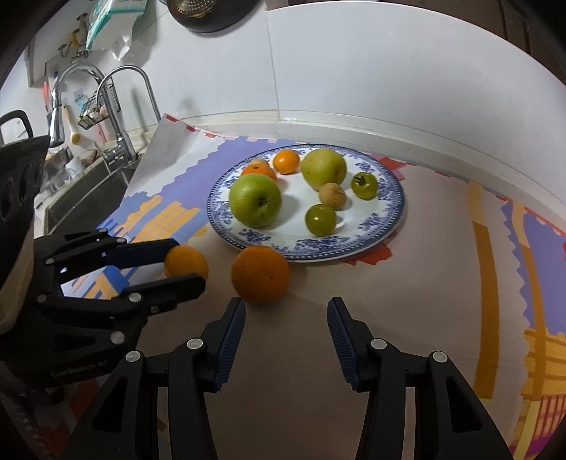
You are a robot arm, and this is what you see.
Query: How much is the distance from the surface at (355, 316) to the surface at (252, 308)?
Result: In the real scene, the surface at (355, 316) and the surface at (252, 308) are separated by 74 millimeters, point to point.
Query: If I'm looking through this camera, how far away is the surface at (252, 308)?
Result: In camera coordinates, the surface at (252, 308) has a depth of 153 millimeters.
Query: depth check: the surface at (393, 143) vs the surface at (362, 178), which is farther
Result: Of the surface at (393, 143) and the surface at (362, 178), the one with the larger depth is the surface at (393, 143).
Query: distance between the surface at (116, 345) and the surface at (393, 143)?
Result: Taking depth into account, the surface at (116, 345) and the surface at (393, 143) are 339 millimeters apart.
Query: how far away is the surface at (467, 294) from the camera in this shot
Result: The distance between the camera and the surface at (467, 294) comes out to 132 millimeters.
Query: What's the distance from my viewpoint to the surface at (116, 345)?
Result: In this image, the depth of the surface at (116, 345) is roughly 61 millimeters.
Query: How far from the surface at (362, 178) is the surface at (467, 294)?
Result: The distance separating the surface at (467, 294) and the surface at (362, 178) is roughly 153 millimeters.
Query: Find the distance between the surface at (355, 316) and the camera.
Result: The surface at (355, 316) is at a depth of 140 millimeters.
